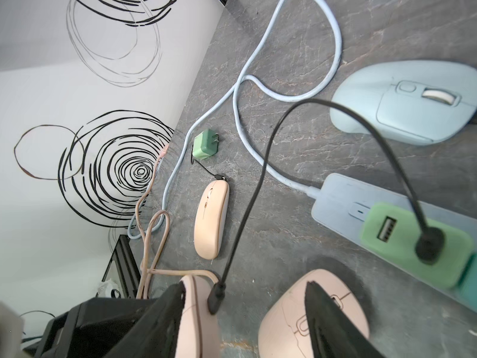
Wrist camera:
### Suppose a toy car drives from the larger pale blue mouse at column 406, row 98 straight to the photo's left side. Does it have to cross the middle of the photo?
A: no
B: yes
B

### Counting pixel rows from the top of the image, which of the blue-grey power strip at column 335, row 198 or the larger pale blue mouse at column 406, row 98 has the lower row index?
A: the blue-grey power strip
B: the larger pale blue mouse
B

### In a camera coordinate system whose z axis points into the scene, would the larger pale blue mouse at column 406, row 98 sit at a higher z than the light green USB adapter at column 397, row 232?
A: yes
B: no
A

